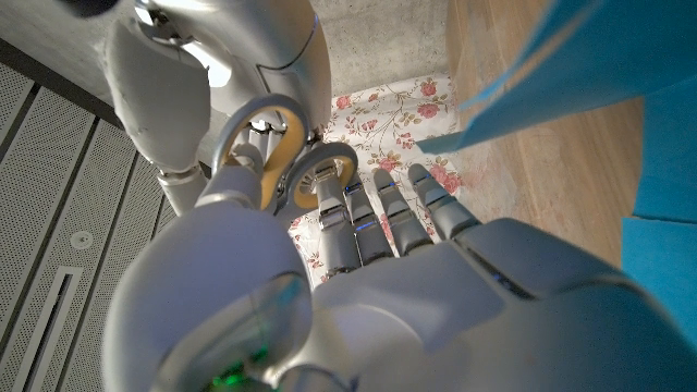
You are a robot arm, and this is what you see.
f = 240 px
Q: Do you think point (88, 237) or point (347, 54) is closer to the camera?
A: point (347, 54)
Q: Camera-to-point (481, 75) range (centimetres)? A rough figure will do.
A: 46
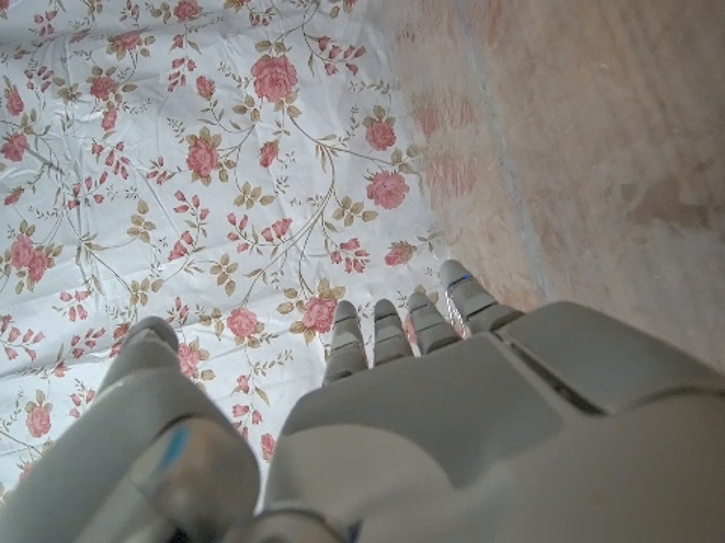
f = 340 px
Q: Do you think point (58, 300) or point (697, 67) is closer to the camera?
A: point (697, 67)
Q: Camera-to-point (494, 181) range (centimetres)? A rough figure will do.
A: 27
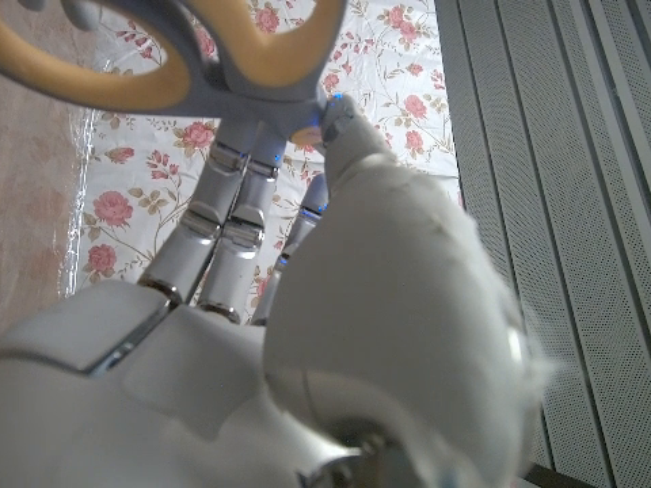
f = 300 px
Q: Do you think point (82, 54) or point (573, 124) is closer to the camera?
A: point (82, 54)
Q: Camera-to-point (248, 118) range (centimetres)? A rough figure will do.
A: 11
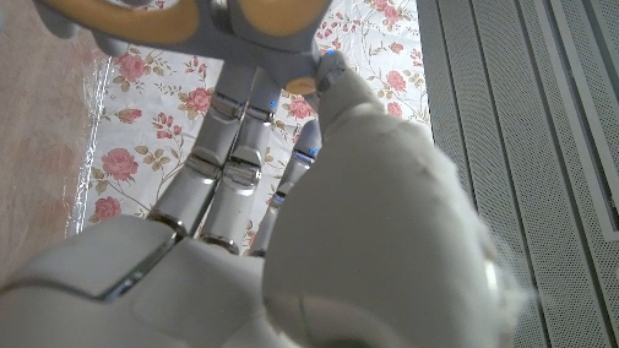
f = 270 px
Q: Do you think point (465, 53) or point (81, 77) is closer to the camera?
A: point (81, 77)
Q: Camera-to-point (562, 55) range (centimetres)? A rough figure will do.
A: 121
